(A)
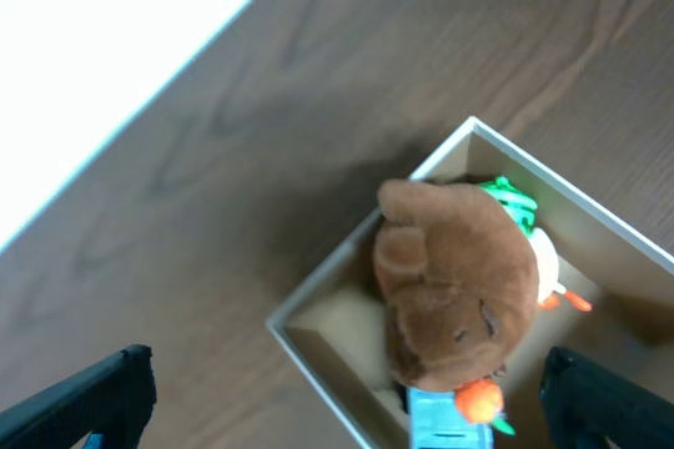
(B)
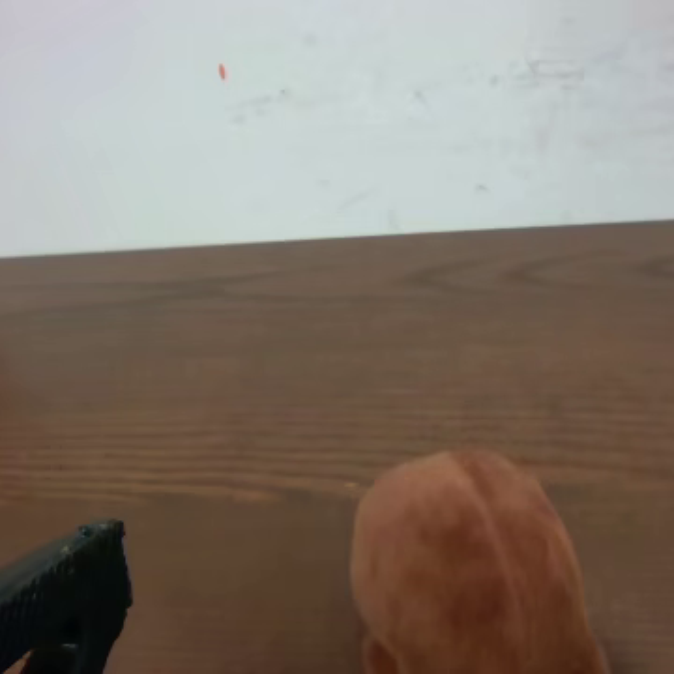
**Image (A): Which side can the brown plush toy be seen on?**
right

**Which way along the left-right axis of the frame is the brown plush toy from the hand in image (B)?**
right

